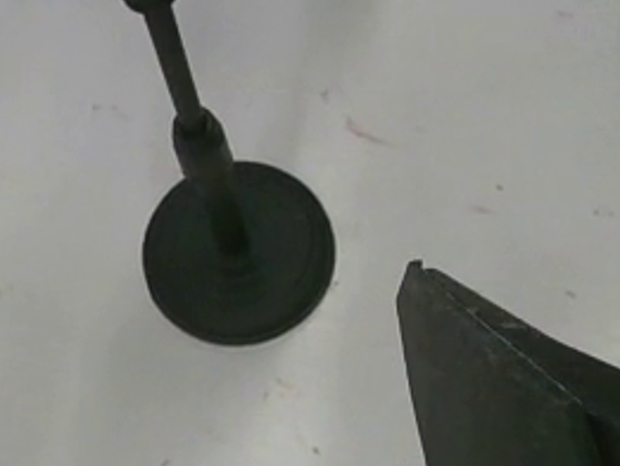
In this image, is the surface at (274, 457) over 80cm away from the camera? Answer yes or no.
No.
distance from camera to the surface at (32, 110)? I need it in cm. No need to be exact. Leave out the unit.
59
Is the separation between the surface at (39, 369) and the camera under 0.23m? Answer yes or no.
No.
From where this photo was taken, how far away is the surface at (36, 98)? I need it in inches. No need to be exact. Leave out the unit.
23
